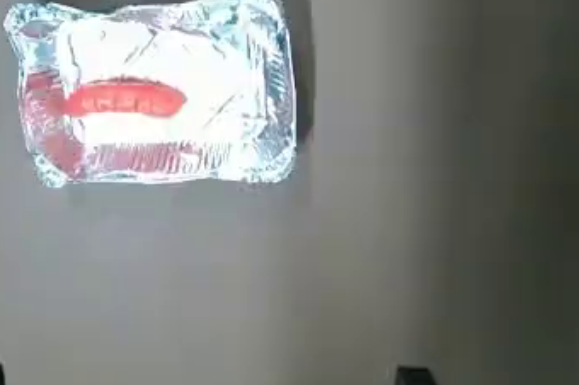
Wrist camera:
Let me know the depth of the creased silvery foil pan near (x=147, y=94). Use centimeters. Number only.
55.7
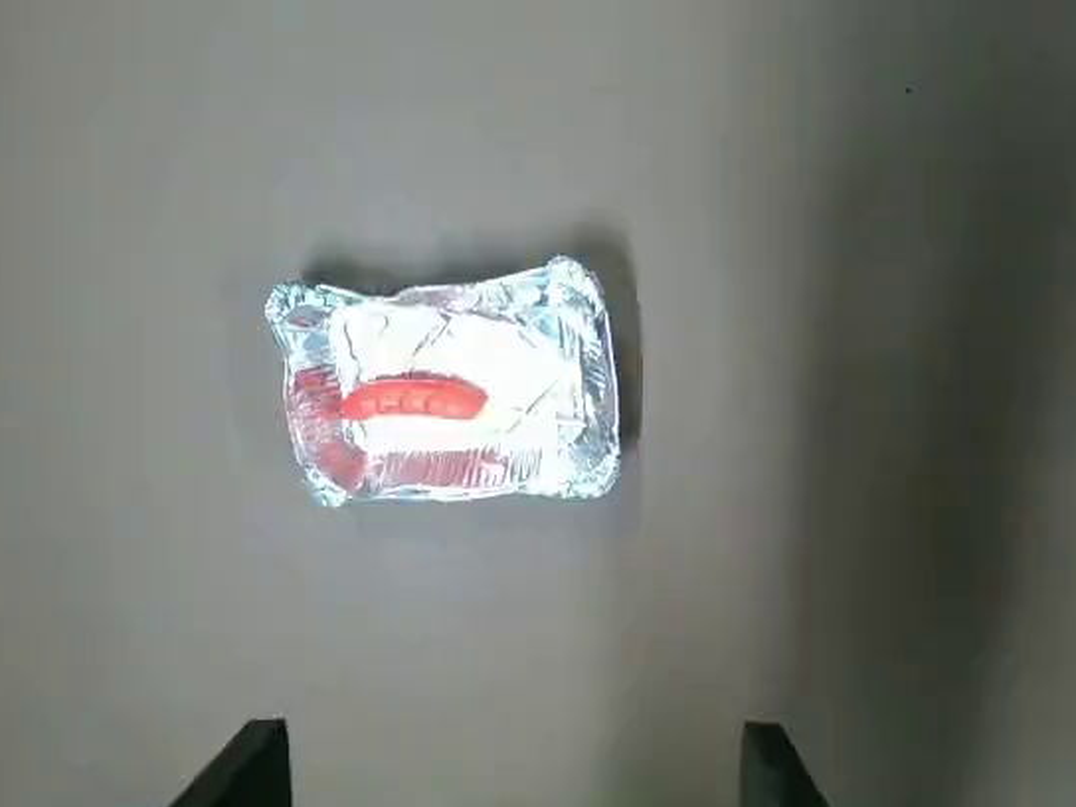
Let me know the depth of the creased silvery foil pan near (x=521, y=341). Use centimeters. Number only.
52.4
